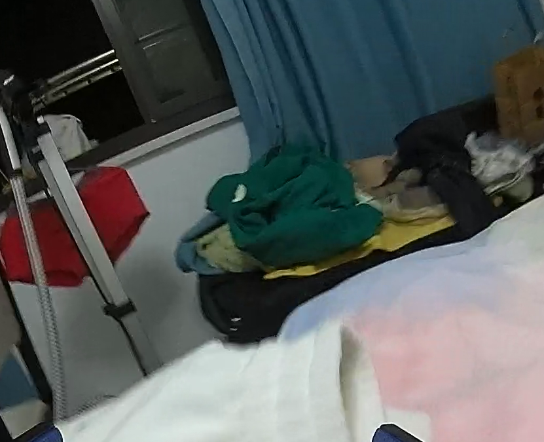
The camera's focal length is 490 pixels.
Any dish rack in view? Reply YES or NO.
NO
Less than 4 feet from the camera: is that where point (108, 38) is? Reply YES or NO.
NO
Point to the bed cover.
(541, 347)
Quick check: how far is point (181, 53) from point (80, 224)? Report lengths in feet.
About 3.0 feet, straight-line.
